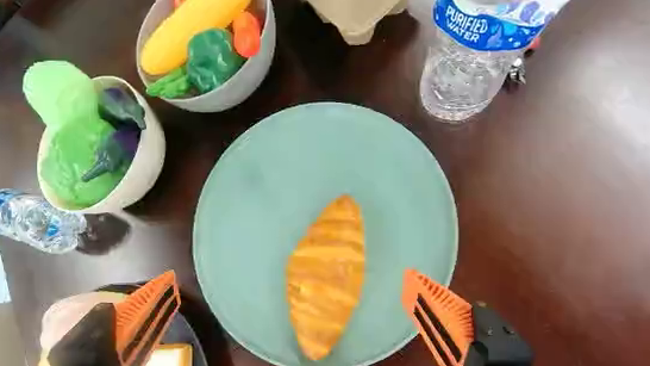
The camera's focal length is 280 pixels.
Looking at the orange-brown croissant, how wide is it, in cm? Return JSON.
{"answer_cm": 6}

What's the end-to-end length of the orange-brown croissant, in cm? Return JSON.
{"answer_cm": 13}

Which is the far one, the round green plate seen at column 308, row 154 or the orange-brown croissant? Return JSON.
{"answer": "round green plate"}

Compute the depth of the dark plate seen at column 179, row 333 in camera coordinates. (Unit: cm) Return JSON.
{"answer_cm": 30}

